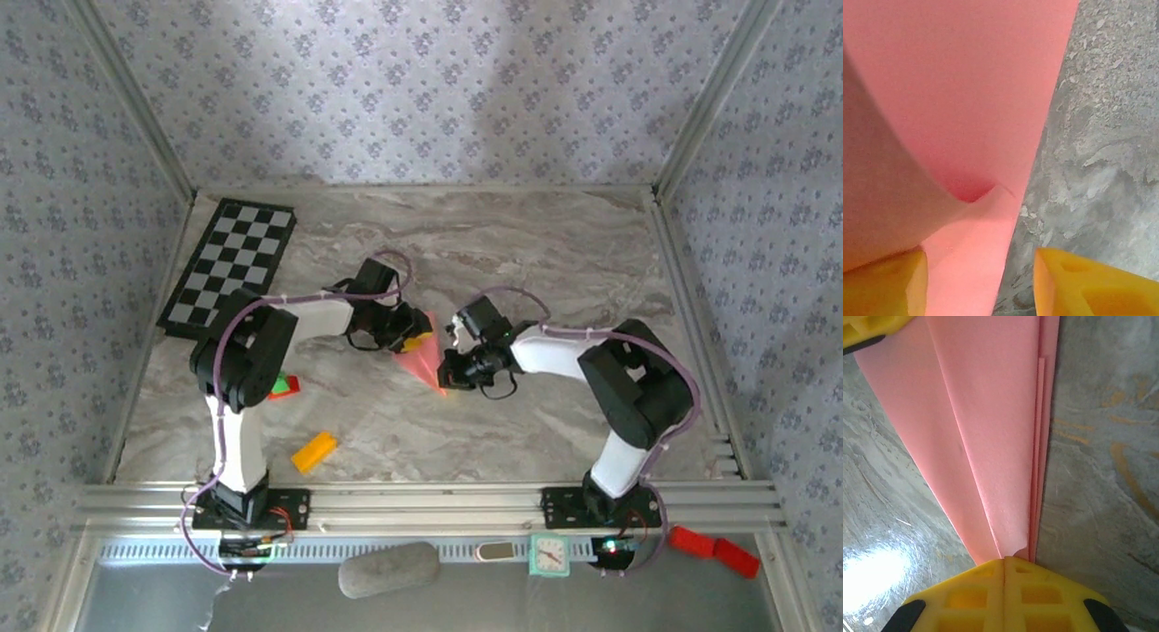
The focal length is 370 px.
Query: Fingertips to the paper at x=940, y=66, what's the distance?
Options: 21 millimeters | 33 millimeters | 13 millimeters | 53 millimeters
Result: 53 millimeters
